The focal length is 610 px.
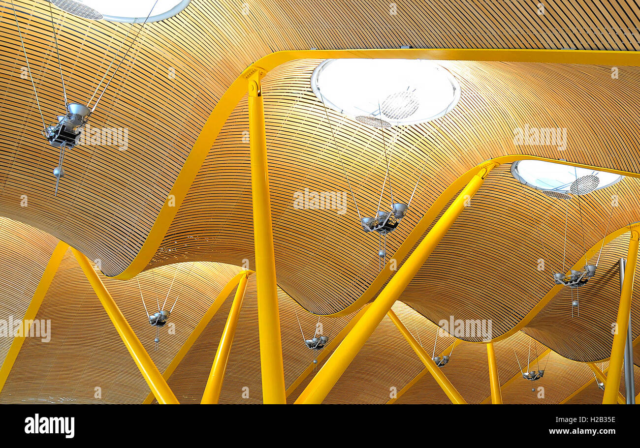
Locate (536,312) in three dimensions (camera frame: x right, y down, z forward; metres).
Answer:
(8.02, 3.28, 22.67)

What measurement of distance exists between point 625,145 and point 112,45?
1076 centimetres

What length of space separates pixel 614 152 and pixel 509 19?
627 centimetres

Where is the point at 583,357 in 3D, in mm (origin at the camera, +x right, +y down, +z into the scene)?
(11511, 5836, 26828)

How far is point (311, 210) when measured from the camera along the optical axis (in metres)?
17.8

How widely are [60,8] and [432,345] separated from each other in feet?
88.7

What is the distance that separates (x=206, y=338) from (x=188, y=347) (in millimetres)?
949

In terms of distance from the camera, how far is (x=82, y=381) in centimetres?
2844

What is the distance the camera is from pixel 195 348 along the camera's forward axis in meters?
28.9

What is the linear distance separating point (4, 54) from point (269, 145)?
628 centimetres

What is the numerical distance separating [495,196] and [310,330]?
13.7 m

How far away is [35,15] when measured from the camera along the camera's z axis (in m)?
11.1

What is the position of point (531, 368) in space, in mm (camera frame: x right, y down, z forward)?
(13005, 8872, 37719)

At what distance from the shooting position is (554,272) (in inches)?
846

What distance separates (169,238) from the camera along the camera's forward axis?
16297 mm

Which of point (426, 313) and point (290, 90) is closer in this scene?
point (290, 90)

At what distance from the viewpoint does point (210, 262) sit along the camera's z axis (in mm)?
26094

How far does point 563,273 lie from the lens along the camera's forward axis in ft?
68.1

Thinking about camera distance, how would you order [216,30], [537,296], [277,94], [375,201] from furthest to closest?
1. [537,296]
2. [375,201]
3. [277,94]
4. [216,30]

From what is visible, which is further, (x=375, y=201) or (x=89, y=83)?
(x=375, y=201)

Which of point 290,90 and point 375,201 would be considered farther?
point 375,201

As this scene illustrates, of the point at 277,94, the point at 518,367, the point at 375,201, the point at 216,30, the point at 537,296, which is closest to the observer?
the point at 216,30

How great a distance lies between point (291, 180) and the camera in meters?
16.5
